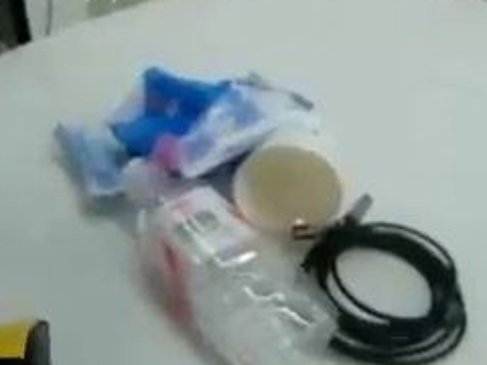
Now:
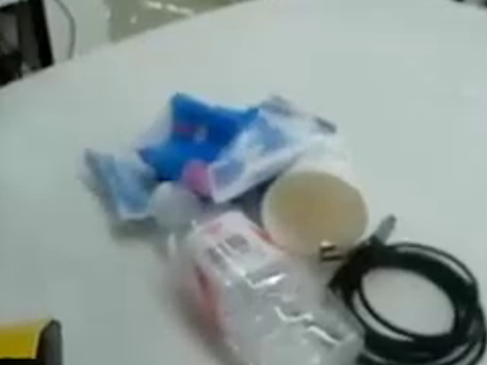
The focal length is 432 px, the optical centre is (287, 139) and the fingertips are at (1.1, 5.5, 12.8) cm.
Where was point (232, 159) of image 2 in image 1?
[203, 132]
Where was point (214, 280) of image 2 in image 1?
[182, 258]
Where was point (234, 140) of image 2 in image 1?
[205, 114]
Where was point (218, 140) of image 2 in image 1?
[189, 114]
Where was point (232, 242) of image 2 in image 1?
[201, 218]
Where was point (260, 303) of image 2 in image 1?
[229, 281]
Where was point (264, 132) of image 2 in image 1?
[237, 106]
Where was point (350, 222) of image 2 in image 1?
[324, 200]
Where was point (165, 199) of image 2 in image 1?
[135, 175]
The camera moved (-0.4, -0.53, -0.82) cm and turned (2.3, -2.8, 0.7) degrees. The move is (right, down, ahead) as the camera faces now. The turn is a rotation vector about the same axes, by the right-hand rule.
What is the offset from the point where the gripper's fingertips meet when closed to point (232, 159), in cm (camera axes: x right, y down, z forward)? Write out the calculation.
In image 1: (203, 132)
Lens distortion: small
Corrected for the turn = (203, 132) rotated by (-2.3, 2.8, -0.7) degrees = (225, 150)
Disparity in y = 150 − 159 = -9 px, too small to triangulate
Estimated depth ≈ 27.1 cm
Right of the camera = (x − centre x) × depth ÷ focal length = (232 − 287) × 27.1 ÷ 432 = -3.5 cm
Down from the camera = (y − centre y) × depth ÷ focal length = (159 − 139) × 27.1 ÷ 432 = 1.3 cm
Offset = (right, down, depth) − fingertips = (-3.5, 1.3, 27.1) − (1.1, 5.5, 12.8) = (-4.6, -4.2, 14.3) cm
If I closed now, would that point be between the fingertips? no
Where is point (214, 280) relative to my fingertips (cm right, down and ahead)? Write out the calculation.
In image 1: (182, 258)
Lens distortion: small
Corrected for the turn = (182, 258) rotated by (-2.3, 2.8, -0.7) degrees = (205, 277)
Disparity in x = 205 − 214 = -9 px, too small to triangulate
Estimated depth ≈ 22.6 cm
Right of the camera ≈ -4.0 cm
Down from the camera ≈ 7.8 cm
Offset = (right, down, depth) − fingertips = (-4.0, 7.8, 22.6) − (1.1, 5.5, 12.8) = (-5.1, 2.3, 9.8) cm
If I closed now, would that point be between the fingertips? no
